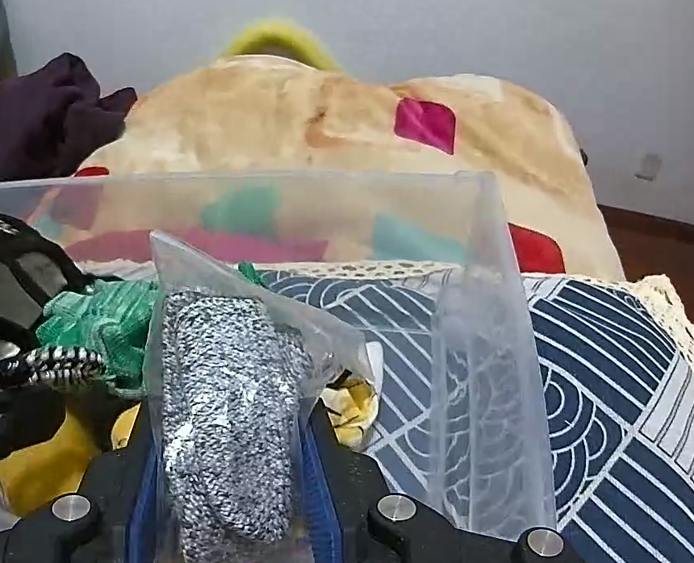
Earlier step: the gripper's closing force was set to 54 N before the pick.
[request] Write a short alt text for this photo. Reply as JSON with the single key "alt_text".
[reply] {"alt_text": "A robot gripper holds a clear plastic bag with a speckled grey item over a see-through bin, with patterned fabrics behind."}
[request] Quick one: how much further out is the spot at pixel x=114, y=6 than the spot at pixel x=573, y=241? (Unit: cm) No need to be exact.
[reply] 72 centimetres
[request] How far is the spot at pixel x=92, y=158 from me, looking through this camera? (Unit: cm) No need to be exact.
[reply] 60 centimetres
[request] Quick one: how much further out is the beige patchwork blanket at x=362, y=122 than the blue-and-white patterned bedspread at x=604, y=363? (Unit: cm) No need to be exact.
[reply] 44 centimetres
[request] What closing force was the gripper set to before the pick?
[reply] The gripper's closing force was set to 54 N.
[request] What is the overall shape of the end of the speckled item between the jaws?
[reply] Oblong with rounded corners
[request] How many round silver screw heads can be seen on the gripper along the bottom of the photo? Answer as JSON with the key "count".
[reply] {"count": 3}
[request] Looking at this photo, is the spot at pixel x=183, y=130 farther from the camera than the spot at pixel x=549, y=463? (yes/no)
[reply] Yes
